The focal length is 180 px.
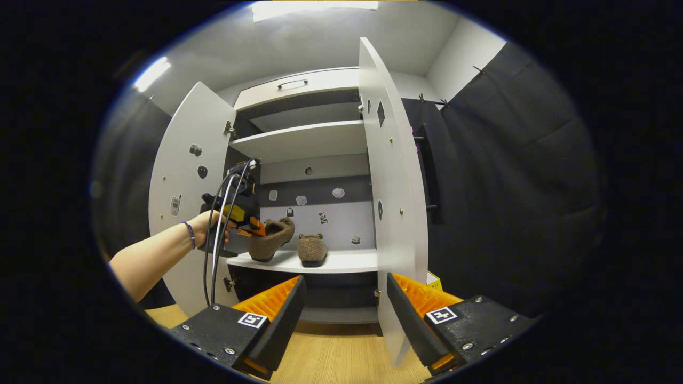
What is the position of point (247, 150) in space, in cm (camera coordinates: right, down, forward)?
(-39.7, -21.9, 61.5)

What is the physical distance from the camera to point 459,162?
0.920 metres

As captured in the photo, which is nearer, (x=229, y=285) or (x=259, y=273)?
(x=229, y=285)

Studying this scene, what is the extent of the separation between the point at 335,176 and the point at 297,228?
327 mm

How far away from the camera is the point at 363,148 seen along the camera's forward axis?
0.736 m

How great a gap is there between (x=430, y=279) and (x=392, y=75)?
2.884 m

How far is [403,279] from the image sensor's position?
0.127 meters

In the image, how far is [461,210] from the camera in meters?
0.850

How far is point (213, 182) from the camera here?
435 millimetres

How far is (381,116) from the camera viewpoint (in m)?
0.250

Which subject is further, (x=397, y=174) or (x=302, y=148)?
(x=302, y=148)

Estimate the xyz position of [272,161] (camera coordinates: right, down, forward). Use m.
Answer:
(-0.360, -0.200, 0.811)

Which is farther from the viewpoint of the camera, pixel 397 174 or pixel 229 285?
pixel 229 285

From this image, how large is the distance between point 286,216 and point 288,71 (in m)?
2.495

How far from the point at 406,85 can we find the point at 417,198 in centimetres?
262.5

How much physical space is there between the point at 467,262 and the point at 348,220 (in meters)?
0.827

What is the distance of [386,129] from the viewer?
0.234 metres

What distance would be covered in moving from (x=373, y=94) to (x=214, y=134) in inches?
19.96

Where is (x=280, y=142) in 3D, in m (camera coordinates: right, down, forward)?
(-0.240, -0.237, 0.608)

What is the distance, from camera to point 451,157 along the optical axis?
36.64 inches

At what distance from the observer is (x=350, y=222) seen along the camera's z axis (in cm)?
75.4

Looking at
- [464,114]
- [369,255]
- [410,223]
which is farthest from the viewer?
[464,114]

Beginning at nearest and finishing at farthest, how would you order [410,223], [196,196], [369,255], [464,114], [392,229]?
[410,223] < [392,229] < [196,196] < [369,255] < [464,114]
